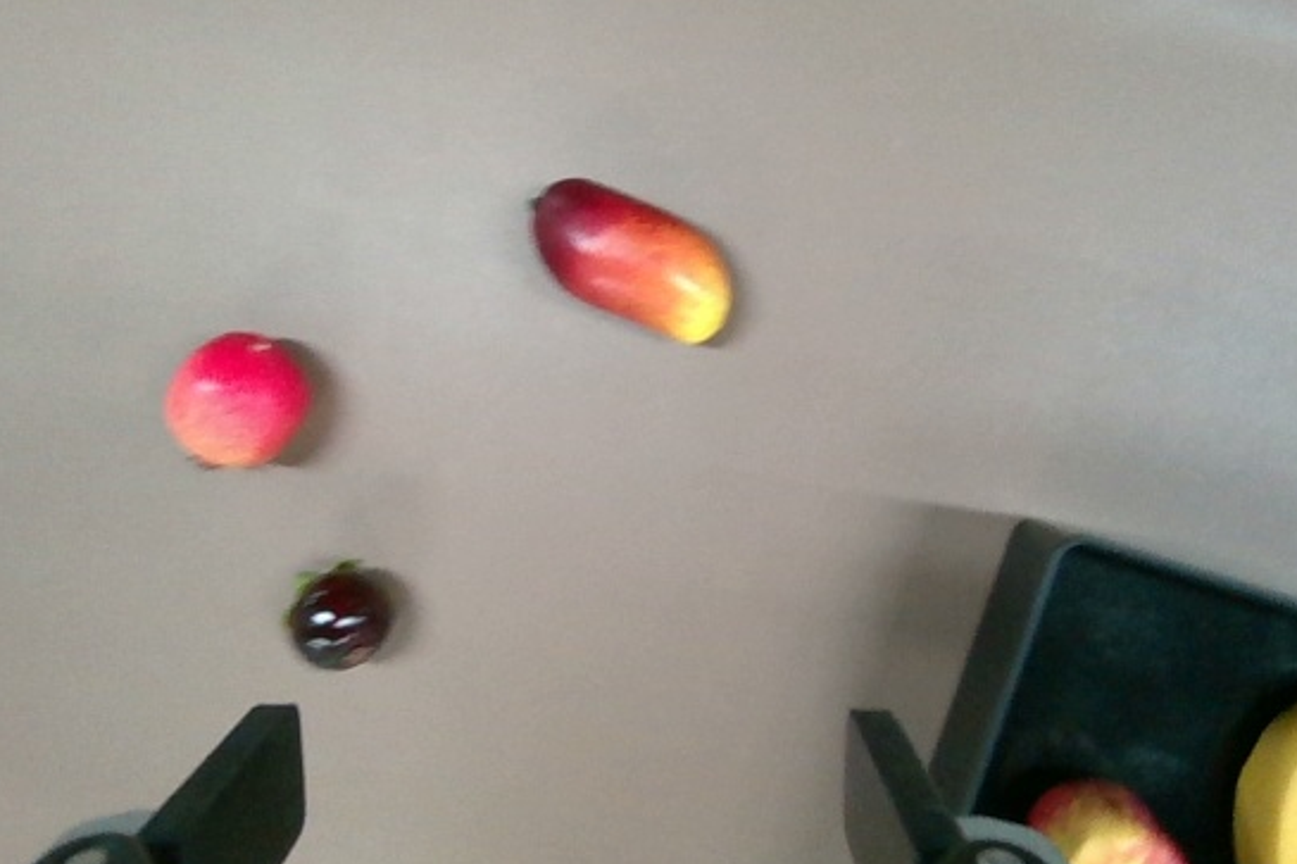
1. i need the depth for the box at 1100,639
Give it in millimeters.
about 516 millimeters
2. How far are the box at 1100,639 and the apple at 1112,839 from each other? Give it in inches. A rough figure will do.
about 4 inches
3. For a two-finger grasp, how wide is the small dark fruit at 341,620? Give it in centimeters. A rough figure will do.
about 6 centimeters
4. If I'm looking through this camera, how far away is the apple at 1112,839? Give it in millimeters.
about 460 millimeters
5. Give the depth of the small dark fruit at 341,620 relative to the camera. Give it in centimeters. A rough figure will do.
about 54 centimeters
